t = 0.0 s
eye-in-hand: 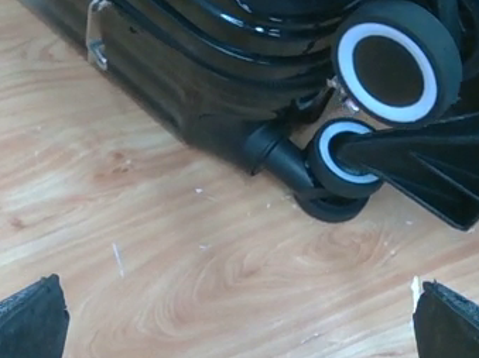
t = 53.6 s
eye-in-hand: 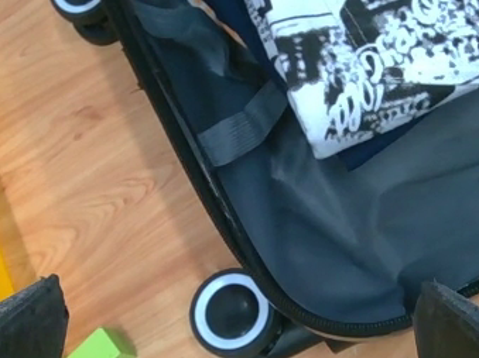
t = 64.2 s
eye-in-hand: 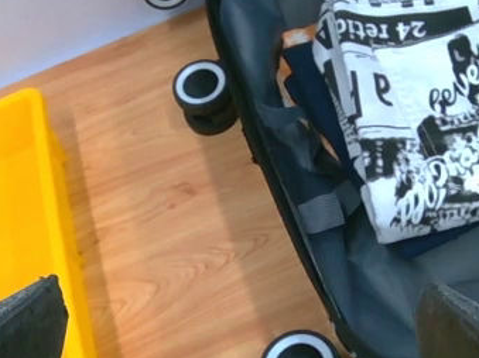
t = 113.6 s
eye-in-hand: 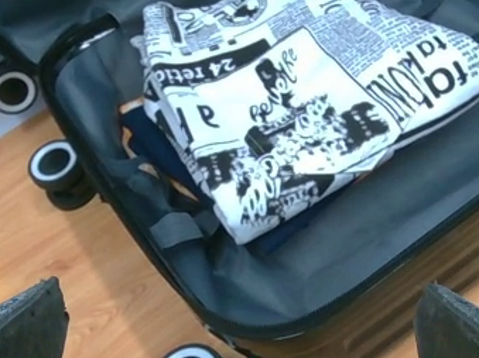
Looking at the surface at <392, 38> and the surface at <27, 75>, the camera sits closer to the surface at <392, 38>.
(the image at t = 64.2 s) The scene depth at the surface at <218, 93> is 21.4 in.
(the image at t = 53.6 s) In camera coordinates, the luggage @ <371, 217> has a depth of 14.9 in.
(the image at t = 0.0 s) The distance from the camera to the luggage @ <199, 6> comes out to 11.0 in.
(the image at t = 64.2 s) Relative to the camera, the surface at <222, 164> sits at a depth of 22.0 in.
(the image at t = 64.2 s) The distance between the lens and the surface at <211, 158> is 22.3 in.
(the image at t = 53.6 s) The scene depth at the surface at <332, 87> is 12.5 in.
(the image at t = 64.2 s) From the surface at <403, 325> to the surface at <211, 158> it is 9.7 in.
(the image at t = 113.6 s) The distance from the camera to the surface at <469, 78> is 17.1 in.
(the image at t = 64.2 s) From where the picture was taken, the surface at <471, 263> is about 16.5 in away.
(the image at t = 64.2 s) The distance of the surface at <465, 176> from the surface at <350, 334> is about 4.9 in.
